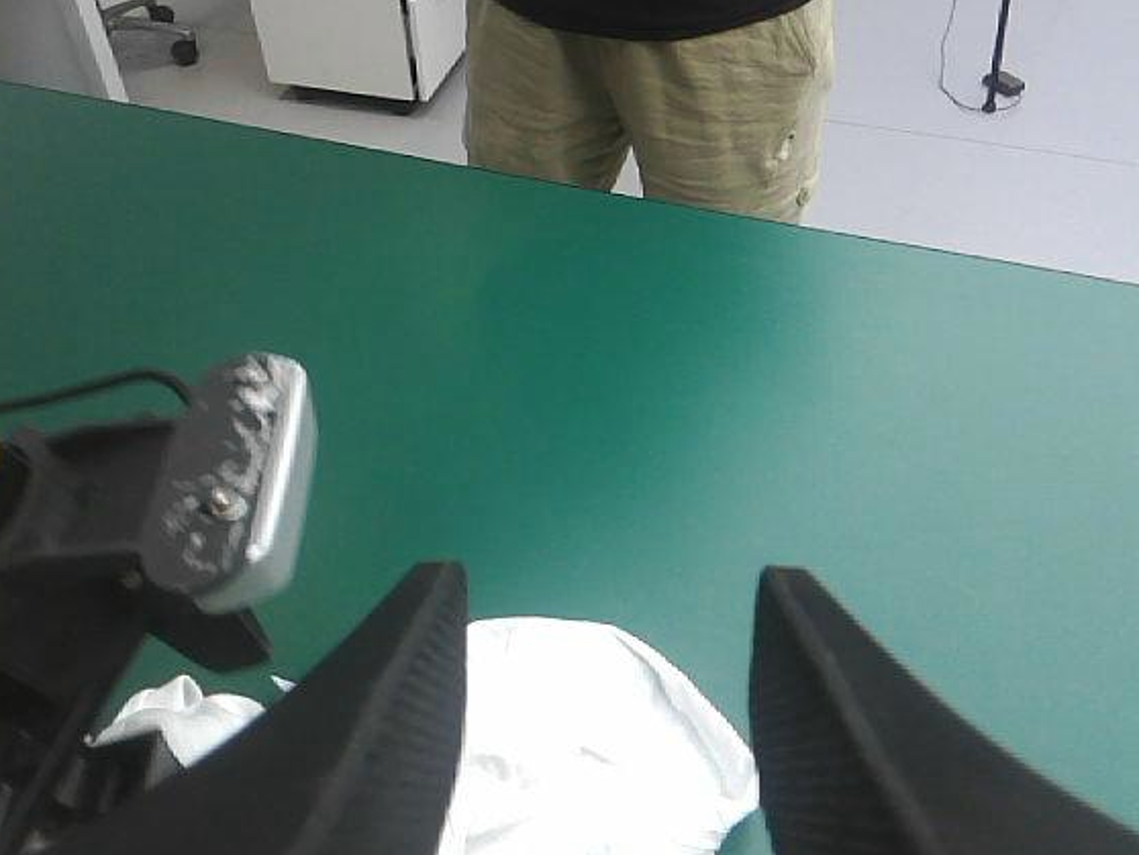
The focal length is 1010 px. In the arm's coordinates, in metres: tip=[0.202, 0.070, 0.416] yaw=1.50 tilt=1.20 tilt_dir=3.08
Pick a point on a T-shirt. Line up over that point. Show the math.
T-shirt: pixel (582, 766)
Where the gripper would land: below the image
Gap right in the image: about -0.014 m
Gap up in the image: about 0.150 m
Image right, in the arm's axes = (cos(yaw), sin(yaw)) = (cos(1.50), sin(1.50)) = (0.071, 0.997)
Image up, in the arm's axes = (-sin(yaw), cos(yaw)) = (-0.997, 0.071)
Move = gap right * image right + gap up * image up = -0.014 * (0.071, 0.997) + 0.150 * (-0.997, 0.071) = (-0.151, -0.003) m
New position = tip + move = (0.202, 0.070) + (-0.151, -0.003) = (0.051, 0.067) m
Distance to move = sqrt((-0.151)^2 + (-0.003)^2) = 0.151 m
Lined up before the move (within 0.02 m)? 0.151 >= 0.02, so no
